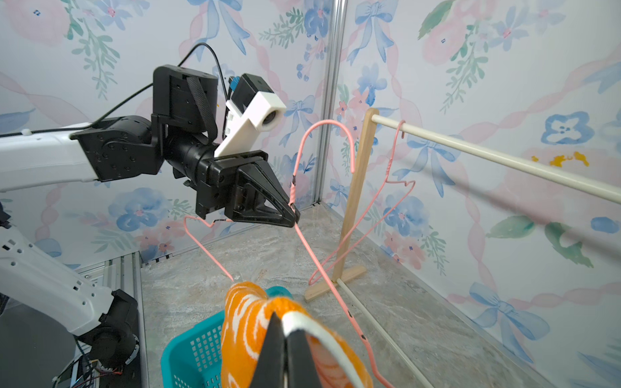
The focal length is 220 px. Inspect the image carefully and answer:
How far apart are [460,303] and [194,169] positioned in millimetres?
754

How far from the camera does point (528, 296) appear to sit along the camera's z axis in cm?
54.3

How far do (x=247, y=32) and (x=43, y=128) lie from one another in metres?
0.524

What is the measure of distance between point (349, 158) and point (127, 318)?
30.36 inches

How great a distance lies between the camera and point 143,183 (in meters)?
0.612

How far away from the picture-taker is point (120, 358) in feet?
1.360

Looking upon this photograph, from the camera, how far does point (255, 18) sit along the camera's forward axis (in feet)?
1.990

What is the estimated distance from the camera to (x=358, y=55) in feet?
2.461

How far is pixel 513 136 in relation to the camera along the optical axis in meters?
0.506

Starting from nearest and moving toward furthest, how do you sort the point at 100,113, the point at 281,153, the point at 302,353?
the point at 302,353, the point at 100,113, the point at 281,153

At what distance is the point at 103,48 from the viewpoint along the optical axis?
45.2 centimetres

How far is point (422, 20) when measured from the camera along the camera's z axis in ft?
1.935

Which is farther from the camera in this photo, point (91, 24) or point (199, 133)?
point (91, 24)

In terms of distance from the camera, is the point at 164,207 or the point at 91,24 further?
the point at 164,207

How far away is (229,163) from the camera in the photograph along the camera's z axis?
0.763 ft

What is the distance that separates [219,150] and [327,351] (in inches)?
8.59

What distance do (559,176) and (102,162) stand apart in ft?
1.688

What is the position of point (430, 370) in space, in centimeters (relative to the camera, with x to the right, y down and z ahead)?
(26.4, 36.9, 52.1)

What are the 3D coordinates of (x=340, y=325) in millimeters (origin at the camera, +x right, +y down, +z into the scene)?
(72, 312, 573)

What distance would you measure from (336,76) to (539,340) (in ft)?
2.851

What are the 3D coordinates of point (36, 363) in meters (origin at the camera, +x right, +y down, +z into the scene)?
(-0.572, 0.331, 0.417)

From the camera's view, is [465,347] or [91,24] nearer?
[91,24]

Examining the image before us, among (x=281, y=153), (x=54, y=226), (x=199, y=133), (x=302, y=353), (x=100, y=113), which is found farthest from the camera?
(x=281, y=153)
